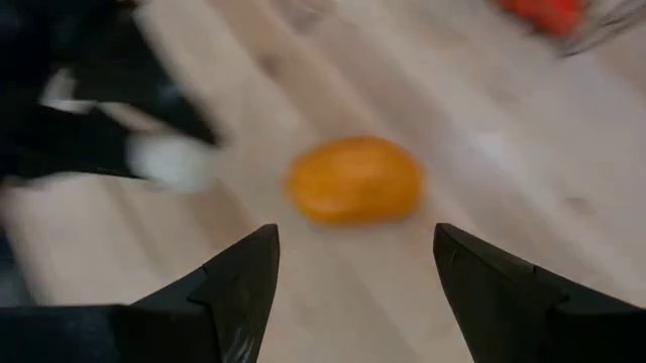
Operator: Can you estimate how long the orange is?
A: 14.6 cm B: 4.7 cm C: 8.3 cm
Robot: C
Operator: please estimate depth for the orange
A: 11.7 cm B: 4.5 cm C: 7.2 cm D: 18.8 cm
Robot: D
Operator: Is the orange's width bigger than 3 cm?
A: No B: Yes
Robot: B
